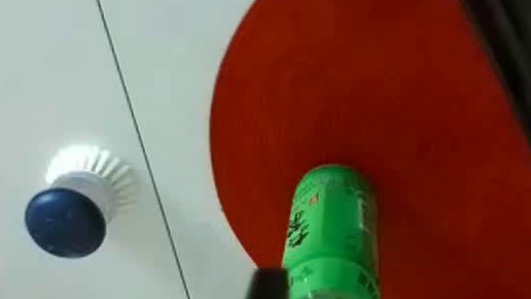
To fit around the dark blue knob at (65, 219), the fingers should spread 2 in.
